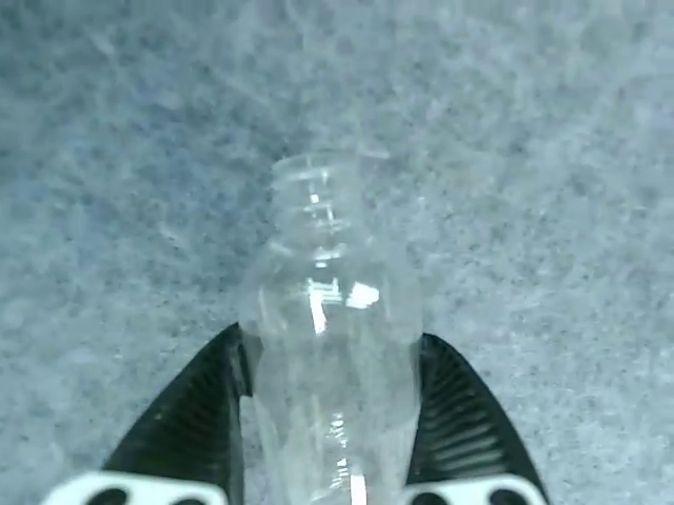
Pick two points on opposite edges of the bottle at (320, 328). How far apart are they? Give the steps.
Actual span ~ 4.9 cm
Edges: (241, 328), (420, 328)
Apparent span = 420 - 241 = 179 px
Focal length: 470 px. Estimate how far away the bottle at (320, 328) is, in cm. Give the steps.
Distance from the camera = focal length * actual span / apparent span = 470 * 4.9 / 179 = 12.9 cm
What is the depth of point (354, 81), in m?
0.119
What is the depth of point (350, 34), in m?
0.116
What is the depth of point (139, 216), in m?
0.124
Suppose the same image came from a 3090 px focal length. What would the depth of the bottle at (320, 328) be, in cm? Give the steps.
Distance from the camera = focal length * actual span / apparent span = 3090 * 4.9 / 179 = 84.6 cm
